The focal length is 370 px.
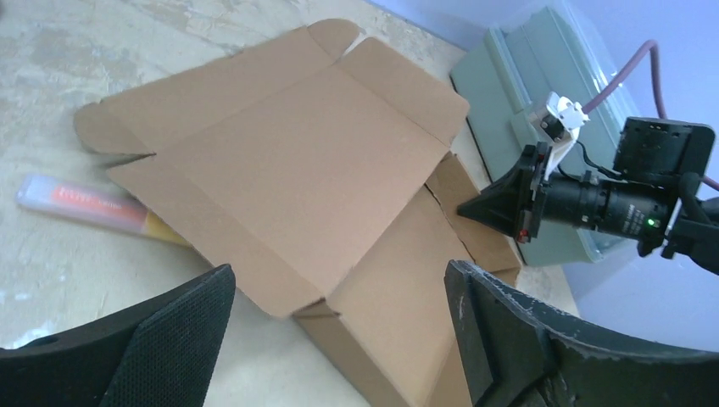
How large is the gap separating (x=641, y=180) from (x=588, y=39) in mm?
342

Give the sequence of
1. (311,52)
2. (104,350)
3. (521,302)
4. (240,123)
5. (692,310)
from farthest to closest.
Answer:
(692,310)
(311,52)
(240,123)
(521,302)
(104,350)

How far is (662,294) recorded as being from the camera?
2.105 ft

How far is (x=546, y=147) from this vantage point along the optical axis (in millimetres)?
383

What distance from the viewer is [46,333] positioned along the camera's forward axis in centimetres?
22.3

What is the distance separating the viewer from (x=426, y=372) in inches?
15.95

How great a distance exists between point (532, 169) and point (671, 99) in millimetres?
466

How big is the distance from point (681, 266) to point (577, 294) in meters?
0.18

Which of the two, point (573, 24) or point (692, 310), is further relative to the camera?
point (692, 310)

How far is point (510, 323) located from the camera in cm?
9.7

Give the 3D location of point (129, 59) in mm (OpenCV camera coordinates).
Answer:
(-207, -129, 316)

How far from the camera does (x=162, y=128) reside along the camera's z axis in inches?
11.74

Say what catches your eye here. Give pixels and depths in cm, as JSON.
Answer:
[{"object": "box", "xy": [288, 169], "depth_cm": 33.5}]

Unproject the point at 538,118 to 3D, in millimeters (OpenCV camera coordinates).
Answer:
(166, -85, 347)

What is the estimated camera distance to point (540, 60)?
0.58m

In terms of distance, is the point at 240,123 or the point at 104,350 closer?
the point at 104,350

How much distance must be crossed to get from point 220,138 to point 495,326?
286mm

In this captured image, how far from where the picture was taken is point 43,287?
0.23 m
